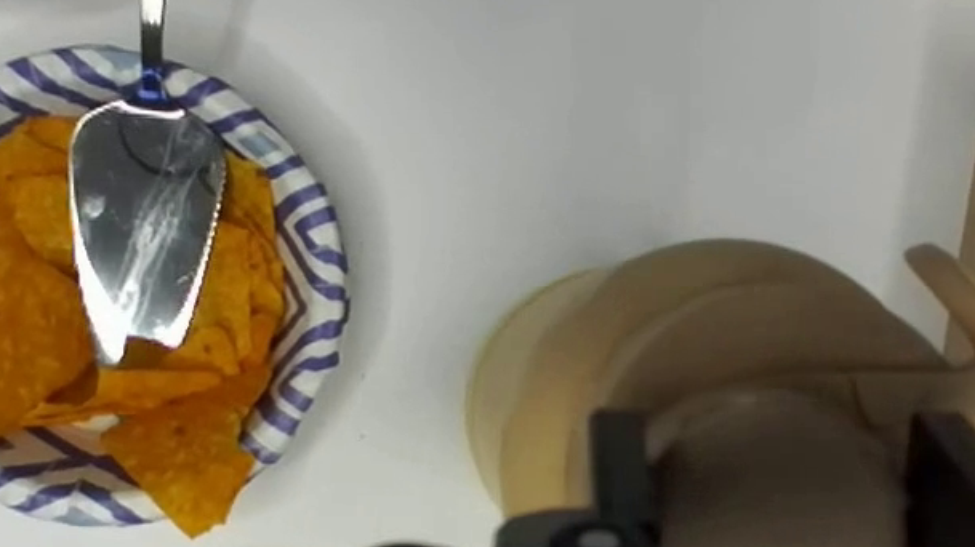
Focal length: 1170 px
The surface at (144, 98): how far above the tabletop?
~0.037m
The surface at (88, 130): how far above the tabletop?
~0.032m
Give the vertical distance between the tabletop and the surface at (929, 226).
~0.000m
